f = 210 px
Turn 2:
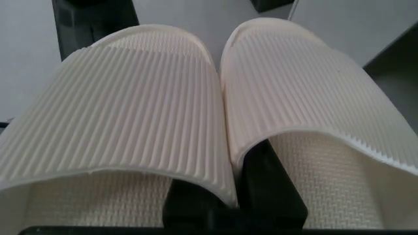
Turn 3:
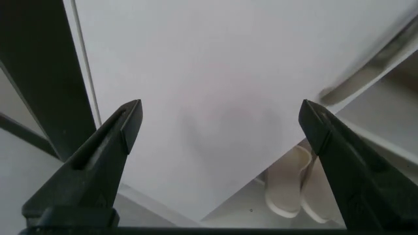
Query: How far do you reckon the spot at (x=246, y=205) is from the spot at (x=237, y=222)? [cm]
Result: 5.1
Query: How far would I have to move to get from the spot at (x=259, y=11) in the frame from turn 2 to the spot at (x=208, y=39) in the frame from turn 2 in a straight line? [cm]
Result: 25.2
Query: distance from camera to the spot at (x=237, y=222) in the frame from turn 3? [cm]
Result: 55.6
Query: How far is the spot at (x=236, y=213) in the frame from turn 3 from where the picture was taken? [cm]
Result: 56.5
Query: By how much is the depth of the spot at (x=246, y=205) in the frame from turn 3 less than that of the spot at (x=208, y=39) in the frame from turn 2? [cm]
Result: 23.1
